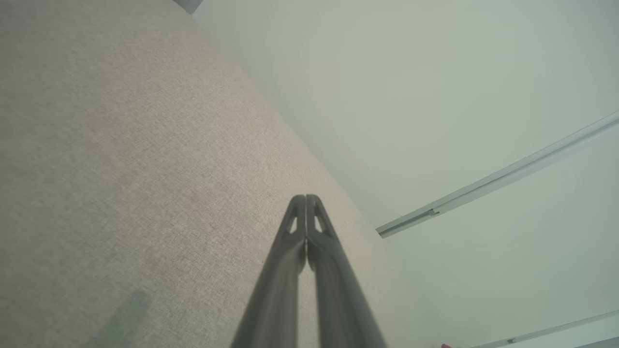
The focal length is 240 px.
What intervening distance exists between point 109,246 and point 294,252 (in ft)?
0.445

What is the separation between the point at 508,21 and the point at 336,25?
399 millimetres

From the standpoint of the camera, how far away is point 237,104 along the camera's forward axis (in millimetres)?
328

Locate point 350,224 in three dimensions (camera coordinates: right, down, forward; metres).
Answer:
(0.072, 0.096, 0.404)

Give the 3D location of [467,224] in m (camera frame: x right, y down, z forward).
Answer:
(0.571, 0.200, 0.840)

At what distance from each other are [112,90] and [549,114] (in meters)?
0.911

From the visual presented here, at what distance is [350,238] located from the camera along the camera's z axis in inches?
14.80

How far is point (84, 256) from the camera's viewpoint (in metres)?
0.132

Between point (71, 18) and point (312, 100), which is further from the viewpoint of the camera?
point (312, 100)

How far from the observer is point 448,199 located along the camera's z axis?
811mm

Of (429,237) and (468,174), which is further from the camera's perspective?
(429,237)

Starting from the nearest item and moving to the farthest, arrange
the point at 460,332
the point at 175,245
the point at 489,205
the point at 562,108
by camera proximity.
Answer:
the point at 175,245 → the point at 562,108 → the point at 489,205 → the point at 460,332

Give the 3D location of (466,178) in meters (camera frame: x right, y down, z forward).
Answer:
(0.506, 0.032, 0.751)

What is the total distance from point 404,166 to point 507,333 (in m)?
1.051

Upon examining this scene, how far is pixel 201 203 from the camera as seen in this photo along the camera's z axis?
0.202 meters

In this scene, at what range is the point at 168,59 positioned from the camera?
0.266 metres

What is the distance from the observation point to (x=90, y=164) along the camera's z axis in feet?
0.503

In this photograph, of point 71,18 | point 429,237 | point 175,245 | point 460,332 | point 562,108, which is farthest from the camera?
point 460,332

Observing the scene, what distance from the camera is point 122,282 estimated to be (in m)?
0.140

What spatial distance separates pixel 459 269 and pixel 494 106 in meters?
0.666

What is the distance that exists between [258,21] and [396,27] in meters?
0.346

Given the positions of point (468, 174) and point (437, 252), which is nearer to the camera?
point (468, 174)

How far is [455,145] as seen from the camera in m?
0.703
